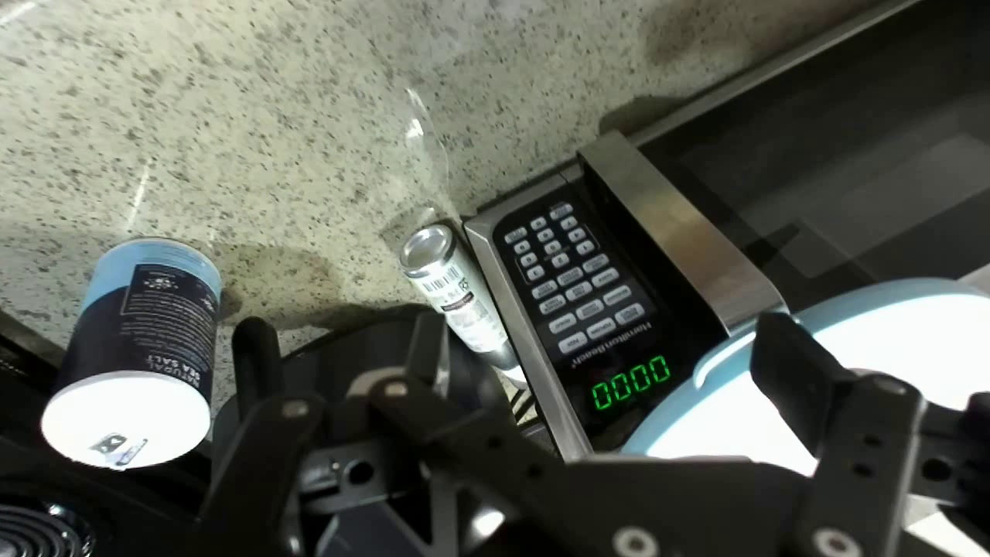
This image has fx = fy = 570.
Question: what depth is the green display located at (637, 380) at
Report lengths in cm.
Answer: 30.6

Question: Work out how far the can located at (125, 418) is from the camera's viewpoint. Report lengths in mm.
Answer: 337

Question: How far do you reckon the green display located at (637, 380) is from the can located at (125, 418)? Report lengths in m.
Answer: 0.300

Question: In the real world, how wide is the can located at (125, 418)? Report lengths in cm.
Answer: 8.8

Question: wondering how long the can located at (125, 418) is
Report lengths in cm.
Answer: 16.0

